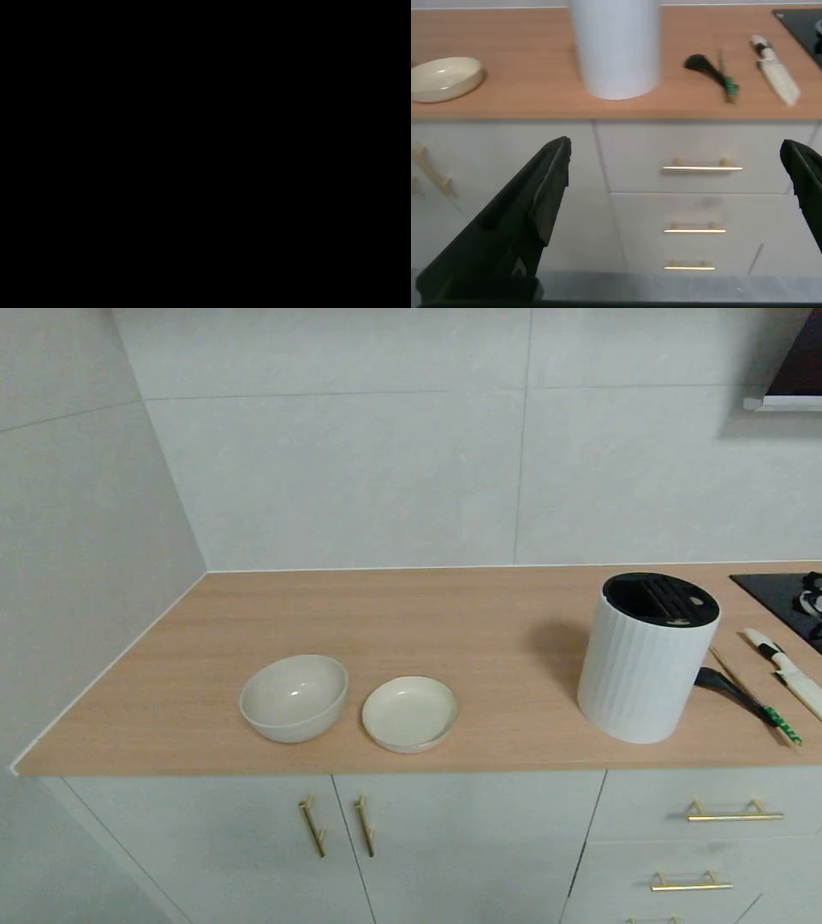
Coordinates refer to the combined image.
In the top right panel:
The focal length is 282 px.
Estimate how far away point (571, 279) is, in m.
0.924
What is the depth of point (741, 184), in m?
0.532
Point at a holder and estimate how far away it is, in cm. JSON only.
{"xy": [616, 43], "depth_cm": 36.0}
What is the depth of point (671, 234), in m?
0.666
